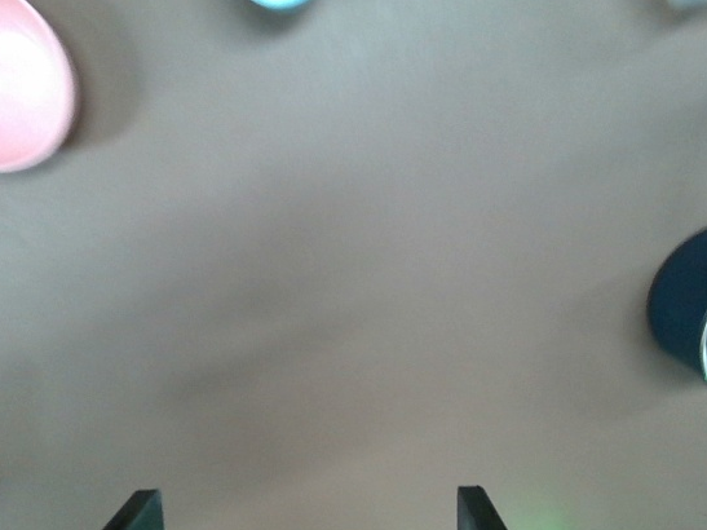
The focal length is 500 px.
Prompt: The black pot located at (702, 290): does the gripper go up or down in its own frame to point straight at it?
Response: up

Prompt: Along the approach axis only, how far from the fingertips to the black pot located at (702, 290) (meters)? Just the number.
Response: 0.289

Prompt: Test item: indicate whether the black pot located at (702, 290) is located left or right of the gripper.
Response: right

